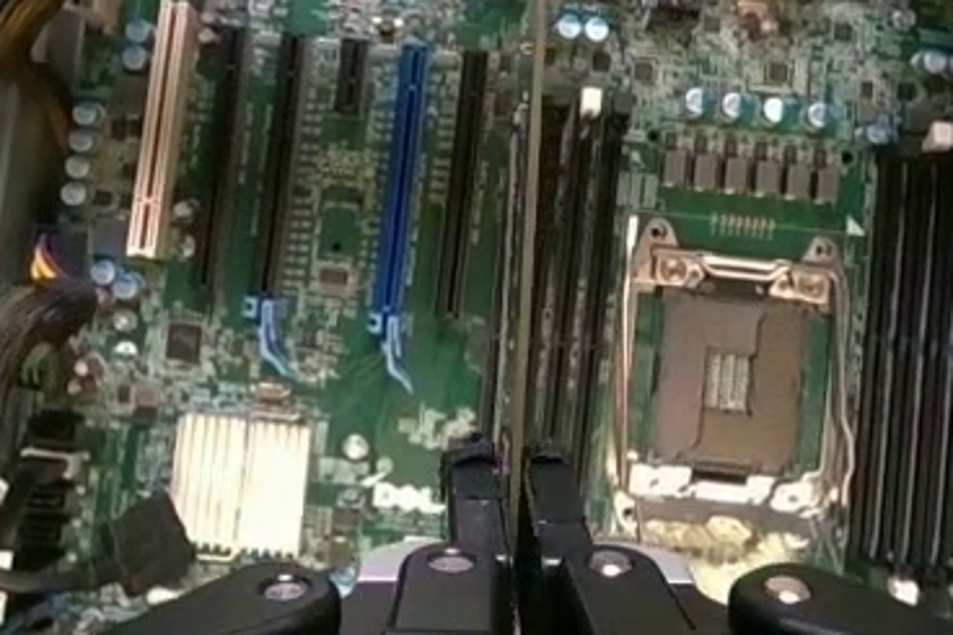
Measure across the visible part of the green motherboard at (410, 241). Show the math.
Actual size ≈ 27.1 cm
Opposite edges: (45, 237), (871, 248)
Size in pixels = √((871 - 45)² + (248 - 237)²) = 826 px
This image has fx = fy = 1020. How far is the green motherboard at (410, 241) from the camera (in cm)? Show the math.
Depth = focal length · actual size / size in pixels = 1020 · 27.1 / 826 = 33.5 cm
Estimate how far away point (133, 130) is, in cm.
34.8
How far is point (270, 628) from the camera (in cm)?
9.5
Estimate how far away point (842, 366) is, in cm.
33.7
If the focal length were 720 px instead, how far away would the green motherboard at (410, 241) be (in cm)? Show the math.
Depth = focal length · actual size / size in pixels = 720 · 27.1 / 826 = 23.6 cm
